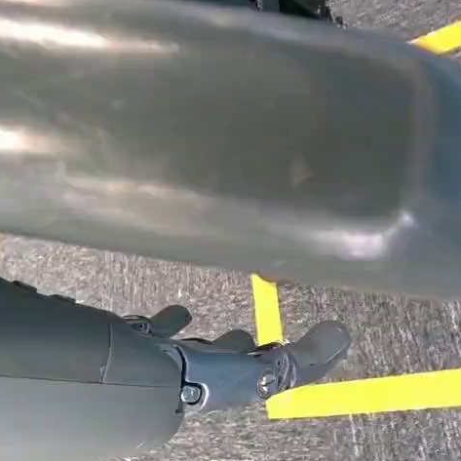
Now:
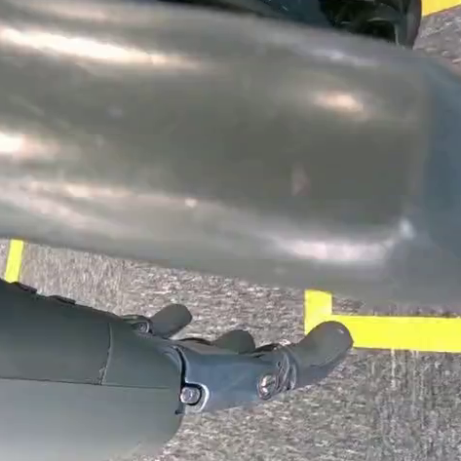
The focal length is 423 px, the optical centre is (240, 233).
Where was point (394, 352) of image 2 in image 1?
[352, 417]
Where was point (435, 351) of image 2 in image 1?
[388, 411]
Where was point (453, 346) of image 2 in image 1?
[404, 404]
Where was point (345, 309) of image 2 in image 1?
hidden
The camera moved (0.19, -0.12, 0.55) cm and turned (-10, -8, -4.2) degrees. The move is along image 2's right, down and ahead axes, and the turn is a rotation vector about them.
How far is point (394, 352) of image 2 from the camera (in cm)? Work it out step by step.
Same point in image 1: (352, 417)
Lens distortion: small
Corrected for the turn = (352, 417) rotated by (10, 8, 4.2) degrees = (398, 350)
Disparity in x = 398 - 394 = 4 px, too small to triangulate
Estimated depth ≈ 49.3 cm
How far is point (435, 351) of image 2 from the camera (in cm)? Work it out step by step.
Same point in image 1: (388, 411)
Lens distortion: small
Corrected for the turn = (388, 411) rotated by (10, 8, 4.2) degrees = (436, 349)
Disparity in y = 349 - 351 = -2 px, too small to triangulate
Estimated depth ≈ 46.9 cm
